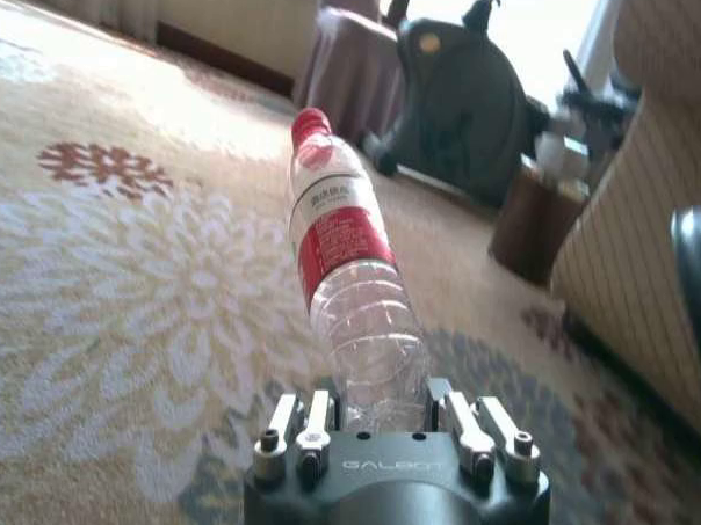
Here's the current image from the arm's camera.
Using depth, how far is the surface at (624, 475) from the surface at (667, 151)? 52.9 cm
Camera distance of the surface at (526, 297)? 99.4 cm
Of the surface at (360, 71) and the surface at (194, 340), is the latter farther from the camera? no
